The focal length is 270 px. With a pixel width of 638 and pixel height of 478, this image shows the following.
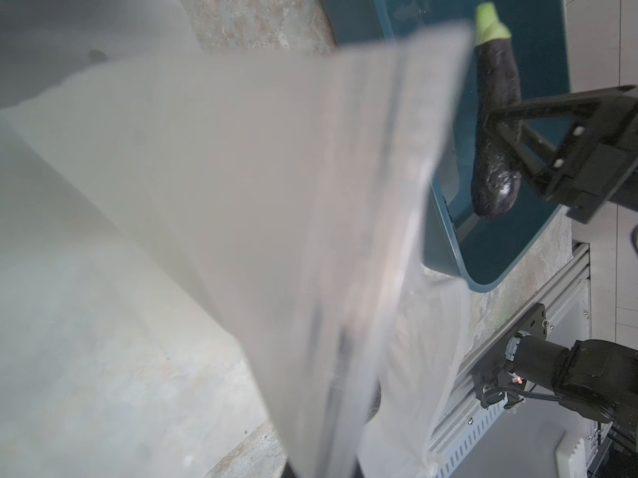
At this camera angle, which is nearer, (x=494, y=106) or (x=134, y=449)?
(x=134, y=449)

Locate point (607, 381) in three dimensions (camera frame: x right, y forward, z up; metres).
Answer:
(0.338, 0.297, -0.156)

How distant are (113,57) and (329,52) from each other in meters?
0.152

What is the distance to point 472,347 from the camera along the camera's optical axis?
368 mm

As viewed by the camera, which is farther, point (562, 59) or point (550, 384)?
point (550, 384)

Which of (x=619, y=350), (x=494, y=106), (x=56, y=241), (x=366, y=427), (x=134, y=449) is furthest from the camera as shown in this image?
(x=619, y=350)

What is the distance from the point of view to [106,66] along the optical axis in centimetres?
16.2

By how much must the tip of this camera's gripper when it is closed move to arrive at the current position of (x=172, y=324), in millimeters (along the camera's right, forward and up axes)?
(-104, 93, -2)

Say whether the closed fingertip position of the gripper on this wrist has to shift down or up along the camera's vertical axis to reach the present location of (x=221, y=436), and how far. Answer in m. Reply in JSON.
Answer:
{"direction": "down", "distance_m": 0.093}

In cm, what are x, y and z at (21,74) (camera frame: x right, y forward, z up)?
(-15.4, 14.7, 8.0)

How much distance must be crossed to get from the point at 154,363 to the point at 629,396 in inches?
18.63

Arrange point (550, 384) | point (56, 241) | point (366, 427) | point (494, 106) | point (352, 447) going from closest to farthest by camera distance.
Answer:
point (352, 447), point (56, 241), point (494, 106), point (366, 427), point (550, 384)

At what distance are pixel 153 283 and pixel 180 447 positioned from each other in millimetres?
118

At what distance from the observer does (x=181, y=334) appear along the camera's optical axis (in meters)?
0.189

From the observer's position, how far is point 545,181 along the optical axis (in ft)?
0.644

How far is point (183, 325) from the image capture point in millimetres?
189

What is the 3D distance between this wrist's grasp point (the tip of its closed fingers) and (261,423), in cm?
16.9

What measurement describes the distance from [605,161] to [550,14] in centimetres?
21.1

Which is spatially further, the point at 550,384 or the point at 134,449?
the point at 550,384

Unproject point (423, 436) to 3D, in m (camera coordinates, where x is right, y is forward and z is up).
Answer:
(0.135, 0.329, -0.238)

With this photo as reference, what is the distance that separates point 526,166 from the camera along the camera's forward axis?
213 mm

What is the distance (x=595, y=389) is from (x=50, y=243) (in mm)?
525

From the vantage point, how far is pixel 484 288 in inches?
9.74

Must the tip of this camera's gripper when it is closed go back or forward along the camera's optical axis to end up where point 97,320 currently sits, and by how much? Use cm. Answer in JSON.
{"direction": "forward", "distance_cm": 7.3}

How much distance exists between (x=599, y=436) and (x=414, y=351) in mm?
820

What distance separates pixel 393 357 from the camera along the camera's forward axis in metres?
0.294

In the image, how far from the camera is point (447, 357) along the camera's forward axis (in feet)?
1.120
